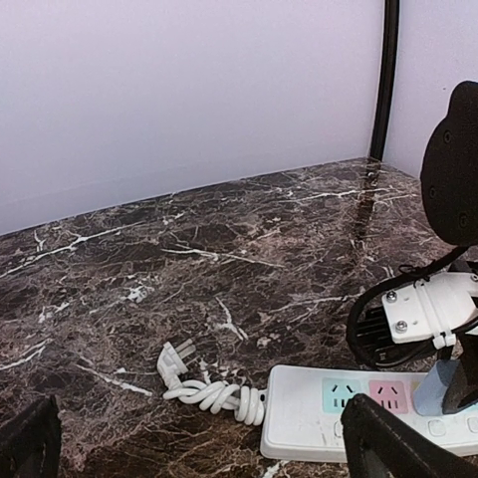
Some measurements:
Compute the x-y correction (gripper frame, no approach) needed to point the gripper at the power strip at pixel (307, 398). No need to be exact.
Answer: 3 in right; 5 in down
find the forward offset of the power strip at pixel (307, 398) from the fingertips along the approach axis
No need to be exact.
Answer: roughly 4 in
